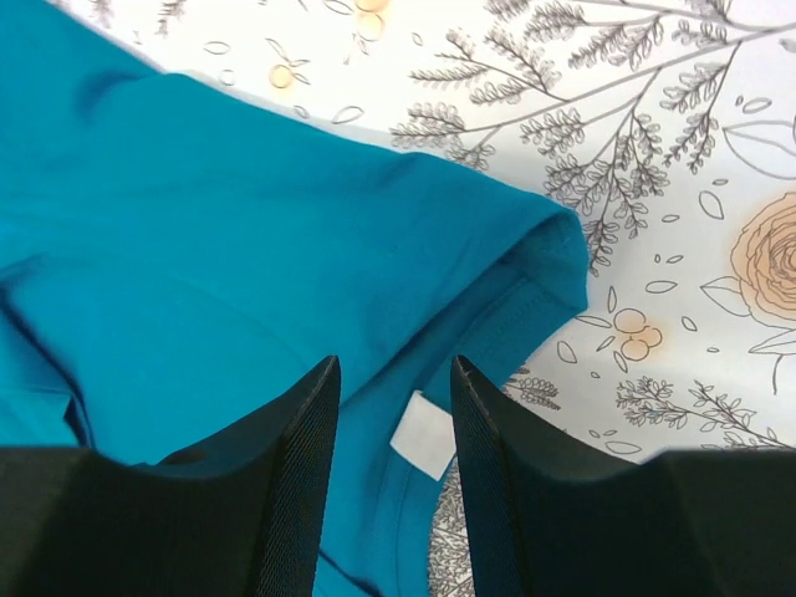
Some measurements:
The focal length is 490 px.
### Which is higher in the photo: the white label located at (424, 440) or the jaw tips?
The jaw tips.

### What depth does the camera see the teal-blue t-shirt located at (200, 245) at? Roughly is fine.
0.19 m.

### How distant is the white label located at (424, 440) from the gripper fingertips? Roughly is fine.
0.05 m.

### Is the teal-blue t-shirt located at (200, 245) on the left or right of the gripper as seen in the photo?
Left.

